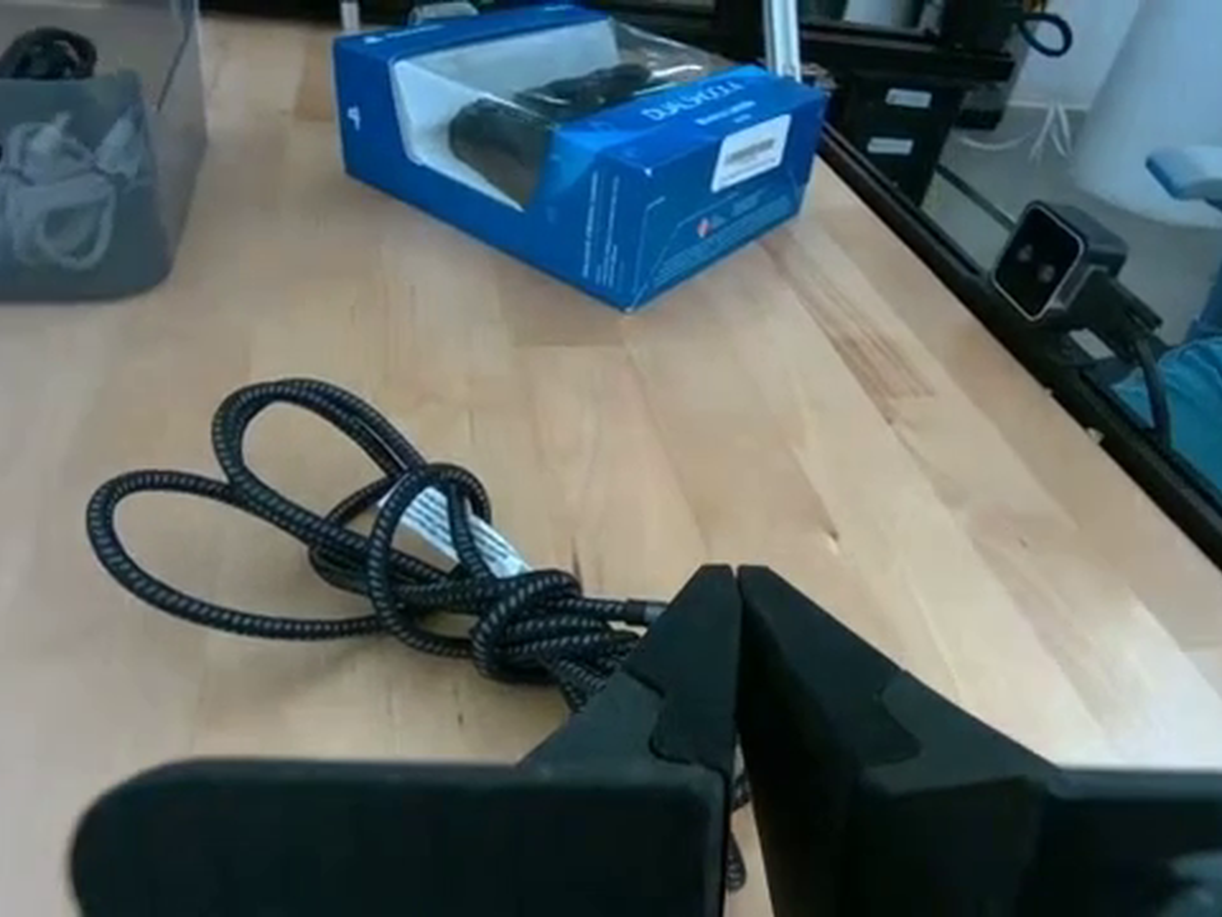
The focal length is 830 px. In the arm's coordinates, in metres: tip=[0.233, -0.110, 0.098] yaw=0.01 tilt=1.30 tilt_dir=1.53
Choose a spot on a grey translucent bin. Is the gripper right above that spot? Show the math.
Grey translucent bin: at (49, 225)
Where the gripper would land: below the picture
Offset right in the picture ~ -0.214 m
Offset up in the picture ~ 0.203 m
Picture right, in the arm's axes = (cos(yaw), sin(yaw)) = (cos(0.01), sin(0.01)) = (1.000, 0.010)
Picture up, in the arm's axes = (-sin(yaw), cos(yaw)) = (-0.010, 1.000)
Move = offset right * picture right + offset up * picture up = -0.214 * (1.000, 0.010) + 0.203 * (-0.010, 1.000) = (-0.216, 0.201) m
New position = tip + move = (0.233, -0.110) + (-0.216, 0.201) = (0.017, 0.091) m
Length of the move = sqrt((-0.216)**2 + 0.201**2) = 0.295 m
Lined up (within 0.02 m)? 0.295 >= 0.02, so no
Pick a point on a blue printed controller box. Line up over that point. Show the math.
Blue printed controller box: at (609, 151)
Where the gripper would land: below the picture
Offset right in the picture ~ -0.025 m
Offset up in the picture ~ 0.267 m
Picture right, in the arm's axes = (cos(yaw), sin(yaw)) = (cos(0.01), sin(0.01)) = (1.000, 0.010)
Picture up, in the arm's axes = (-sin(yaw), cos(yaw)) = (-0.010, 1.000)
Move = offset right * picture right + offset up * picture up = -0.025 * (1.000, 0.010) + 0.267 * (-0.010, 1.000) = (-0.028, 0.267) m
New position = tip + move = (0.233, -0.110) + (-0.028, 0.267) = (0.205, 0.157) m
Length of the move = sqrt((-0.028)**2 + 0.267**2) = 0.268 m
Lined up to begin with (within 0.02 m)? 0.268 >= 0.02, so no
